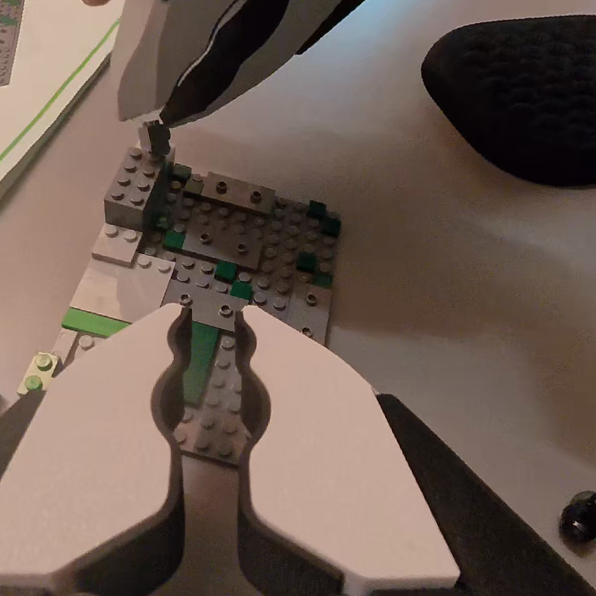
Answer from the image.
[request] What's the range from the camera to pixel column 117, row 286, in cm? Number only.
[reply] 18
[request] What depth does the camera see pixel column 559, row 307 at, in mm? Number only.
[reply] 248
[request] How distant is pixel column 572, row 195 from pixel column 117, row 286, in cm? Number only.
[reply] 25
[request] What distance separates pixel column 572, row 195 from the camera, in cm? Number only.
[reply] 30
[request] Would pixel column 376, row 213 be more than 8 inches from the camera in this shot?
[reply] Yes
